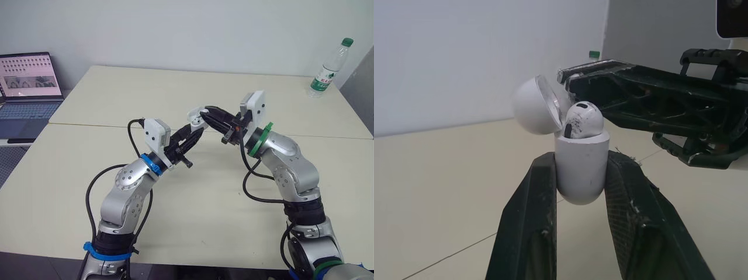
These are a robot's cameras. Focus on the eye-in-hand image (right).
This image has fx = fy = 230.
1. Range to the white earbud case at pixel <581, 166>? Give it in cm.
7.9 centimetres
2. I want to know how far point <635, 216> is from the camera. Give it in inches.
2.4 inches
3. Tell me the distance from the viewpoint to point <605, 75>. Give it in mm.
88 millimetres
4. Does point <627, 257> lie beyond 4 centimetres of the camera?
yes
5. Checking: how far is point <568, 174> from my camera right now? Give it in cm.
8.2 centimetres
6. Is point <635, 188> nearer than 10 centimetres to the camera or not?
yes
